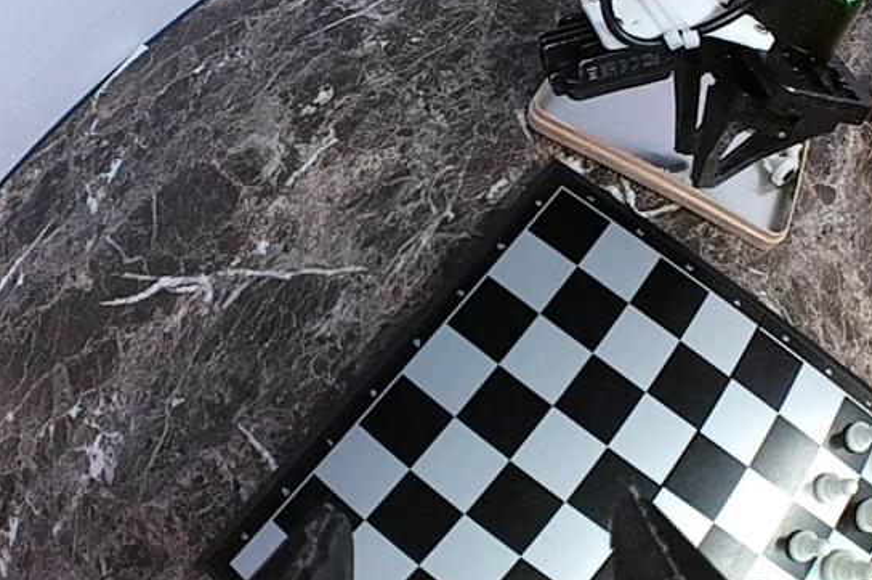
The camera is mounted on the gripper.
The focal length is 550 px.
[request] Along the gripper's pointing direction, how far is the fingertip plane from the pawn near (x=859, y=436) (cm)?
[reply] 10
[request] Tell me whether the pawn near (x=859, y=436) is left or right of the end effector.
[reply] right
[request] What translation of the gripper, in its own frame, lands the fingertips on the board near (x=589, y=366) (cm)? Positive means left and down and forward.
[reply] -5, 7, 14
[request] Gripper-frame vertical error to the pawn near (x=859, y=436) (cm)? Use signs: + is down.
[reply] 9
